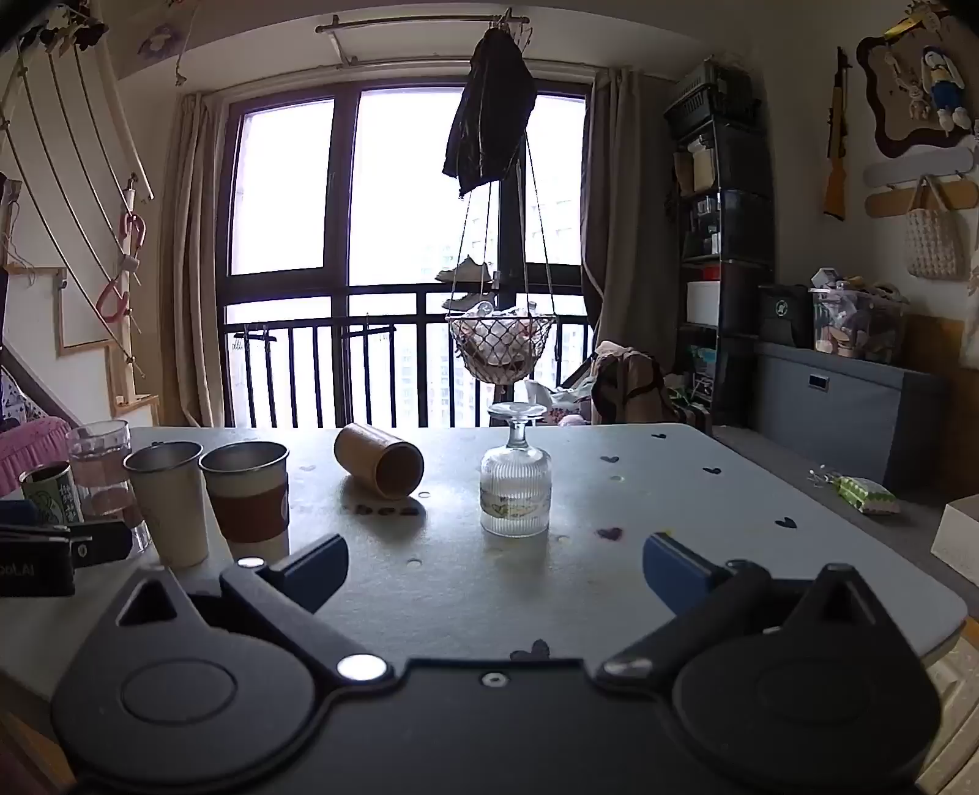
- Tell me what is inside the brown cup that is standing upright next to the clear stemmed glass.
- That brown cup is lying on its side, not upright.
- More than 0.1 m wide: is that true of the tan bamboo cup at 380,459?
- Nope.
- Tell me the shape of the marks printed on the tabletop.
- The dark marks on the tabletop are heart-shaped.
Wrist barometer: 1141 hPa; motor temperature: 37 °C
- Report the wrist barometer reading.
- 1141 hPa
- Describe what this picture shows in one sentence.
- A black two-fingered gripper faces a pale table holding several cups and an upside-down glass, with a large window and cluttered shelves behind it.
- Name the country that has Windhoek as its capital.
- Windhoek is the capital of Namibia.
